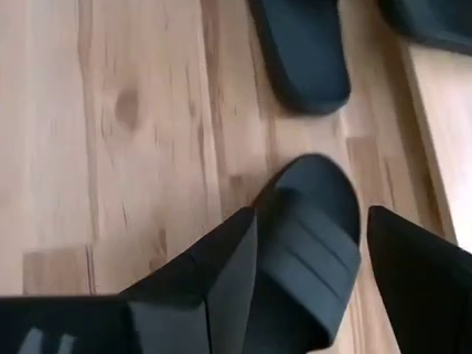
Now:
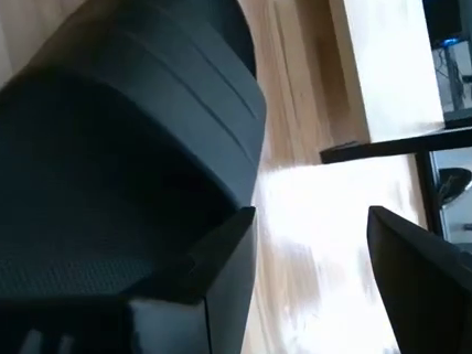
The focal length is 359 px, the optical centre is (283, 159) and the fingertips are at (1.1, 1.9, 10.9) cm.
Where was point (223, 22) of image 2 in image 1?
[336, 201]
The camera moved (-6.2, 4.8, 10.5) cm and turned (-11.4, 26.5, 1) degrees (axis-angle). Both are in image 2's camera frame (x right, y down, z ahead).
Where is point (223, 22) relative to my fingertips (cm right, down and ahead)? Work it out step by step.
Match in image 1: (336, 201)
Lens distortion: small
Without the rotation = (336, 201) rotated by (11.4, -26.5, -1) degrees = (165, 129)
Parallax in y = 129 - 22 = 107 px
Pixels from centre = 129 - 159 = -30 px
Depth = (focal length * move down - pixels from centre * move ahead) / parallax = (359 * 4.8 - (-30) * 10.5) / 107 = (1723.2 - (-315)) / 107 = 2038.2 / 107 = 19.0 cm
Right of the camera = (x - centre x) * depth / focal length = (223 - 283) * 19.0 / 359 = -3.2 cm
Down from the camera = (y - centre y) * depth / focal length = (22 - 159) * 19.0 / 359 = -7.3 cm
Offset = (right, down, depth) - fingertips = (-3.2, -7.3, 19.0) - (1.1, 1.9, 10.9) = (-4.3, -9.2, 8.1) cm
Between the fingers? no
